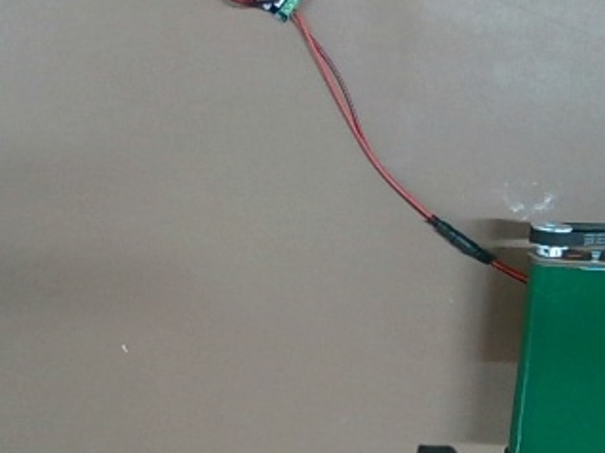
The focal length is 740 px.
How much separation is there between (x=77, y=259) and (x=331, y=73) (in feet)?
0.81

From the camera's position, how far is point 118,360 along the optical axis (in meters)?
0.60

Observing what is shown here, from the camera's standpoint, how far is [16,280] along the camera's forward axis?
577 millimetres

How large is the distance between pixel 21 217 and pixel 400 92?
1.018 feet

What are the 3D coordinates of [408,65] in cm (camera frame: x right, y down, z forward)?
(7.9, -12.2, 56.1)

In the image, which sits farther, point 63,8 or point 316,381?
point 316,381

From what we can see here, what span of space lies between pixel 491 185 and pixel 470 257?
5.9 cm

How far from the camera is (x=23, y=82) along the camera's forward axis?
54.4cm

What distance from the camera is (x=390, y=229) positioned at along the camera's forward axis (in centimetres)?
58.8

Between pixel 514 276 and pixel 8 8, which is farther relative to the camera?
pixel 514 276

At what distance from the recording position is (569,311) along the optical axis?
0.54m

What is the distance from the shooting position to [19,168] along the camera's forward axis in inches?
21.95

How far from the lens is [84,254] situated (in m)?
0.58

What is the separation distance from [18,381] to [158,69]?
0.28 metres

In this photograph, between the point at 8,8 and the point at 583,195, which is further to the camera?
the point at 583,195

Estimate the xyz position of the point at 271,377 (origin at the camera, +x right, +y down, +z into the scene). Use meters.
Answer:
(-0.027, 0.123, 0.608)

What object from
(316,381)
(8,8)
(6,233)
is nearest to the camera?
(8,8)

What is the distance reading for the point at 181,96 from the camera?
554 millimetres

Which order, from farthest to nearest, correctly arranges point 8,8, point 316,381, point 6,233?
point 316,381 > point 6,233 > point 8,8

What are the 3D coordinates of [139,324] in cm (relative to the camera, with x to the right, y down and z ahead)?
(-13.2, 7.9, 59.1)

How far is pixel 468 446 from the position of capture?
63.2 centimetres

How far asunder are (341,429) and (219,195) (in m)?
0.22

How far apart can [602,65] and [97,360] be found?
18.02 inches
